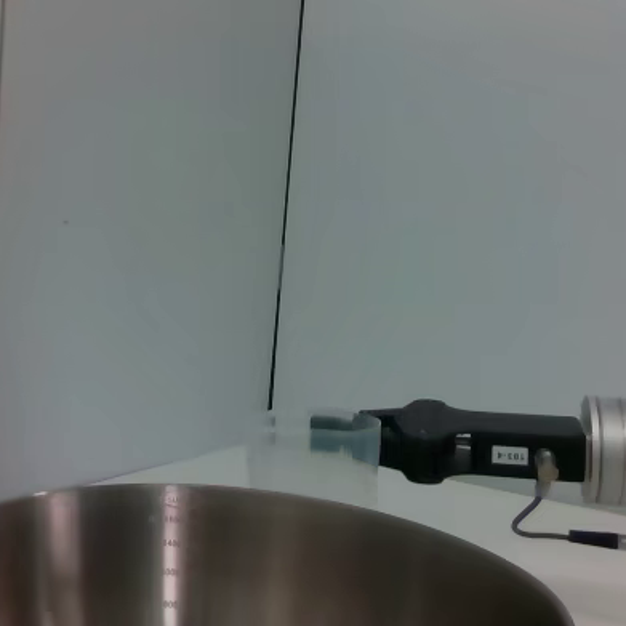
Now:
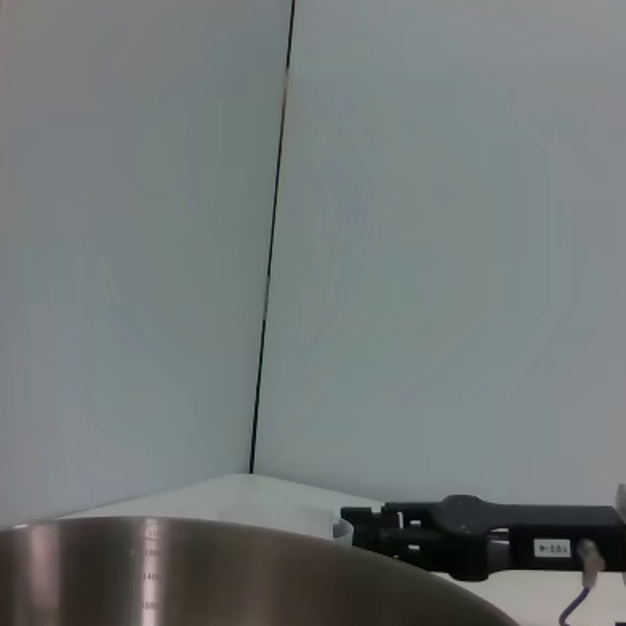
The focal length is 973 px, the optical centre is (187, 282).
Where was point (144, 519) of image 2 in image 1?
[164, 486]
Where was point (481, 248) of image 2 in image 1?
[497, 212]
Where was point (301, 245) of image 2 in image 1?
[315, 213]
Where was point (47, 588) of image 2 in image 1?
[67, 556]
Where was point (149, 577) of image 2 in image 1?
[169, 543]
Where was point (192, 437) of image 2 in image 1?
[209, 407]
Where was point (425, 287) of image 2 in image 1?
[441, 252]
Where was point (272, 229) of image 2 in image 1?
[286, 197]
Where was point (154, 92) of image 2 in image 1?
[164, 58]
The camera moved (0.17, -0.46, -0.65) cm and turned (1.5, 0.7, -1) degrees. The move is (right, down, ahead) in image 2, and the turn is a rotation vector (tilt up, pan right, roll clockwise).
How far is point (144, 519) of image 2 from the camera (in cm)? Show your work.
Match in image 1: (164, 486)
Lens distortion: small
With the camera's turn undone = (164, 486) rotated by (-1.5, -0.7, 1) degrees = (148, 512)
Parallax in y = 512 - 519 = -7 px, too small to triangulate
Depth ≈ 43.5 cm
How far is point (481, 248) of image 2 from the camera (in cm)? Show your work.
Match in image 1: (497, 212)
Lens distortion: small
With the camera's turn undone = (497, 212) rotated by (-1.5, -0.7, 1) degrees = (484, 243)
Parallax in y = 243 - 248 = -5 px, too small to triangulate
Depth ≈ 88.0 cm
